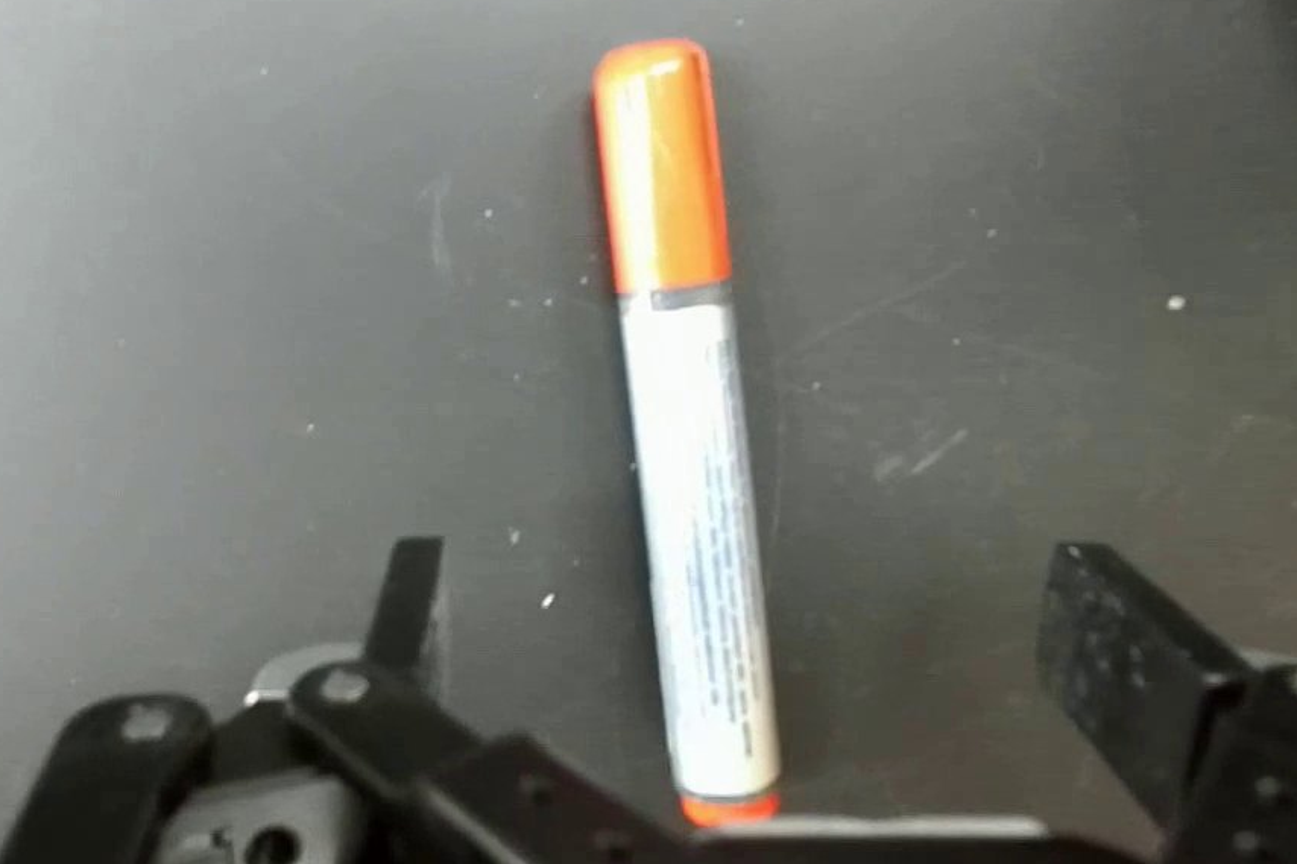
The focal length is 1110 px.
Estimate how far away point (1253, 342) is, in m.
0.199
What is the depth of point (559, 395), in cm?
19.3
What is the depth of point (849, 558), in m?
0.203
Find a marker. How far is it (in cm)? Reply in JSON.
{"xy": [649, 81], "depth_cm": 17.2}
